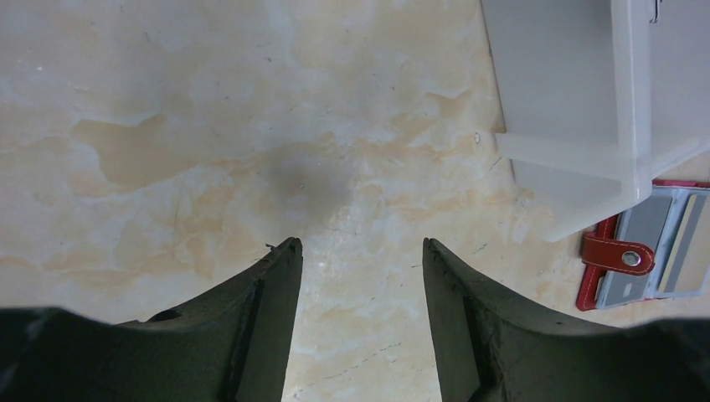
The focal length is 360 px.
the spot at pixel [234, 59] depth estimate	148 millimetres
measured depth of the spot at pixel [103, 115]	136 millimetres
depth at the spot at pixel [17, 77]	124 millimetres
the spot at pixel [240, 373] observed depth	76 millimetres
